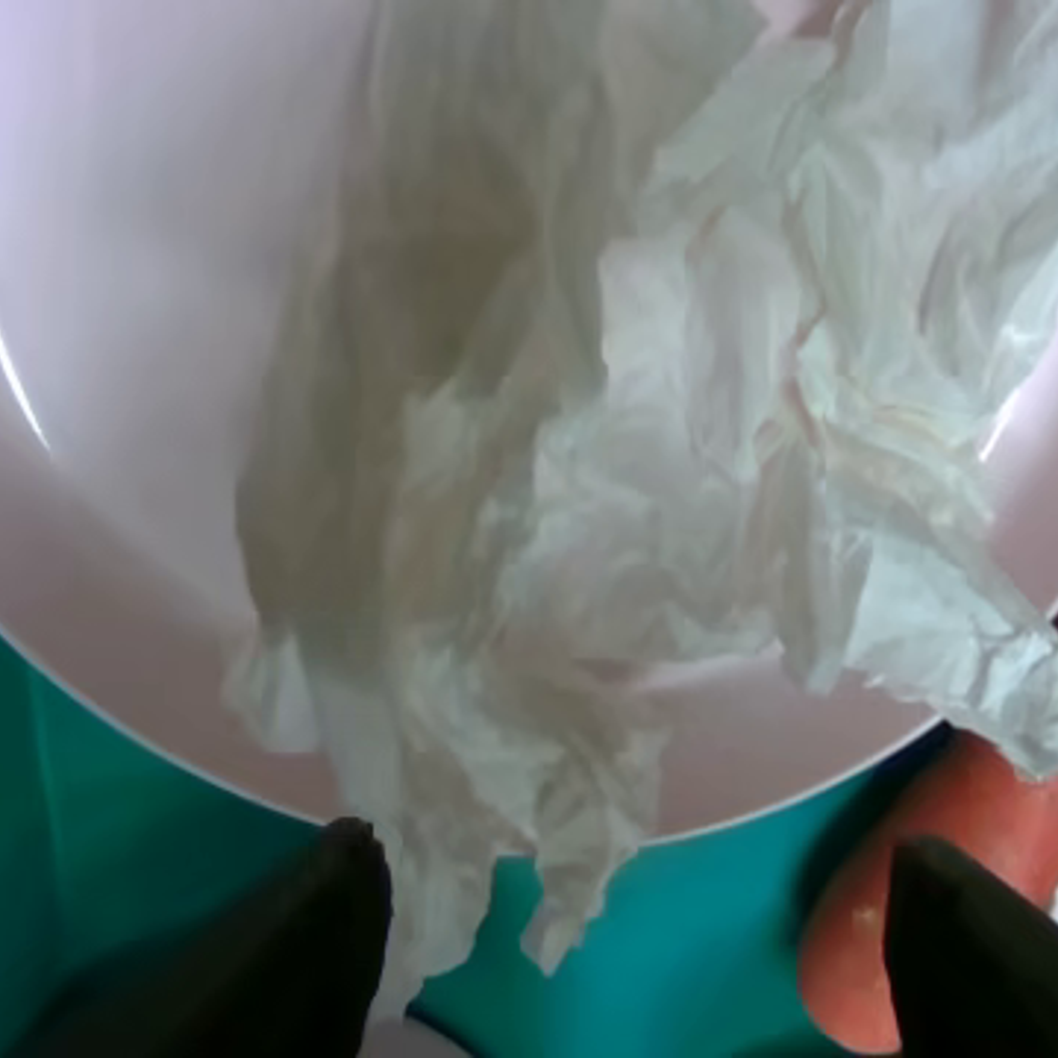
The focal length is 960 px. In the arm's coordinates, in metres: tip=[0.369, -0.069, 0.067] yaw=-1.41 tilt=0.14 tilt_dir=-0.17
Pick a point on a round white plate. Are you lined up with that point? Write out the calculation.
Round white plate: pixel (33, 160)
Where the gripper would land: (621, 660)
Gap right in the picture ~ -0.082 m
Gap up in the picture ~ 0.069 m
Picture right, in the arm's axes = (cos(yaw), sin(yaw)) = (cos(-1.41), sin(-1.41)) = (0.160, -0.987)
Picture up, in the arm's axes = (-sin(yaw), cos(yaw)) = (0.987, 0.160)
Move = gap right * picture right + gap up * picture up = -0.082 * (0.160, -0.987) + 0.069 * (0.987, 0.160) = (0.055, 0.092) m
Goal = tip + move = (0.369, -0.069) + (0.055, 0.092) = (0.424, 0.023) m
Distance to move = sqrt(0.055**2 + 0.092**2) = 0.107 m
Lined up (within 0.02 m)? 0.107 >= 0.02, so no
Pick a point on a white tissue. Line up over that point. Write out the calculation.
White tissue: pixel (674, 307)
Where the gripper would land: (621, 660)
Gap right in the picture ~ 0.007 m
Gap up in the picture ~ 0.051 m
Picture right, in the arm's axes = (cos(yaw), sin(yaw)) = (cos(-1.41), sin(-1.41)) = (0.160, -0.987)
Picture up, in the arm's axes = (-sin(yaw), cos(yaw)) = (0.987, 0.160)
Move = gap right * picture right + gap up * picture up = 0.007 * (0.160, -0.987) + 0.051 * (0.987, 0.160) = (0.051, 0.001) m
Goal = tip + move = (0.369, -0.069) + (0.051, 0.001) = (0.420, -0.068) m
Distance to move = sqrt(0.051**2 + 0.001**2) = 0.051 m
Lined up before moving (within 0.02 m)? 0.051 >= 0.02, so no
